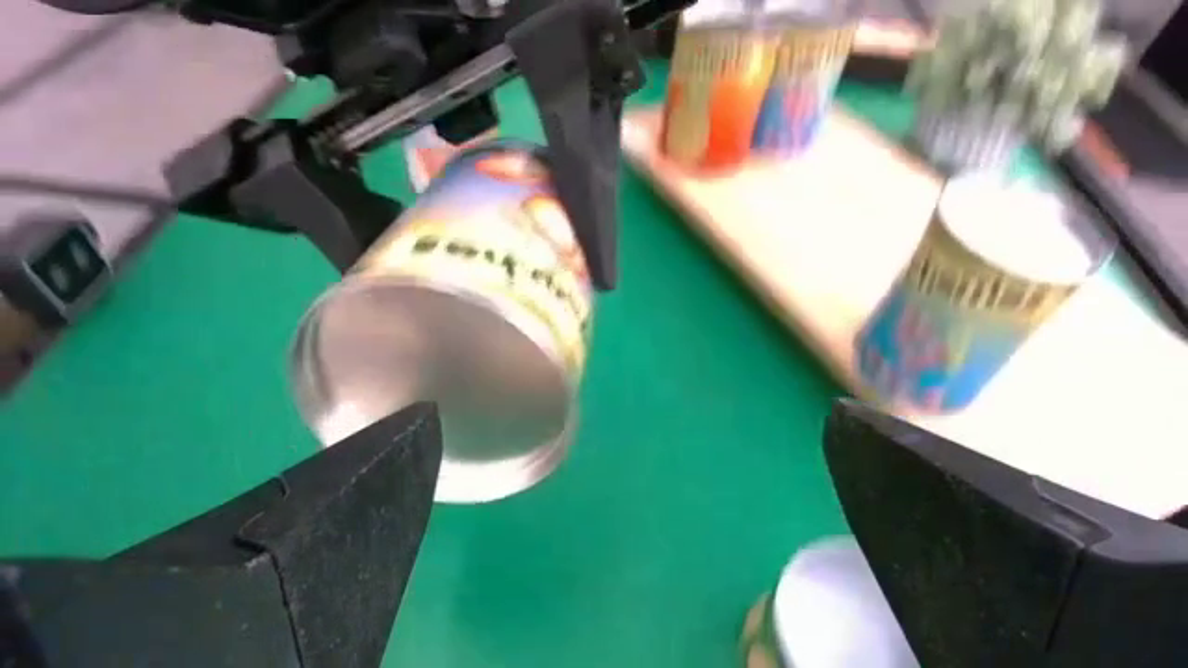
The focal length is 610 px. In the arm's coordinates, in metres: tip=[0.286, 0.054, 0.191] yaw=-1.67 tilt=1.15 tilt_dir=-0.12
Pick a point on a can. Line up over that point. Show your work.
Can: pixel (448, 325)
Spot straight below the gripper: below the picture
Offset right in the picture ≈ -0.041 m
Offset up in the picture ≈ 0.030 m
Picture right, in the arm's axes = (cos(yaw), sin(yaw)) = (cos(-1.67), sin(-1.67)) = (-0.099, -0.995)
Picture up, in the arm's axes = (-sin(yaw), cos(yaw)) = (0.995, -0.099)
Move = offset right × picture right + offset up × picture up = -0.041 × (-0.099, -0.995) + 0.030 × (0.995, -0.099) = (0.034, 0.038) m
New position = tip + move = (0.286, 0.054) + (0.034, 0.038) = (0.320, 0.092) m
Distance to move = √(0.034² + 0.038²) = 0.051 m
Lined up before the move (within 0.02 m)? 0.051 ≥ 0.02, so no
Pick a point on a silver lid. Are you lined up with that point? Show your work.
Silver lid: pixel (405, 340)
Spot straight below the gripper: below the picture
Offset right in the picture ≈ -0.051 m
Offset up in the picture ≈ 0.030 m
Picture right, in the arm's axes = (cos(yaw), sin(yaw)) = (cos(-1.67), sin(-1.67)) = (-0.099, -0.995)
Picture up, in the arm's axes = (-sin(yaw), cos(yaw)) = (0.995, -0.099)
Move = offset right × picture right + offset up × picture up = -0.051 × (-0.099, -0.995) + 0.030 × (0.995, -0.099) = (0.035, 0.048) m
New position = tip + move = (0.286, 0.054) + (0.035, 0.048) = (0.321, 0.102) m
Distance to move = √(0.035² + 0.048²) = 0.059 m
Lined up (within 0.02 m)? 0.059 ≥ 0.02, so no
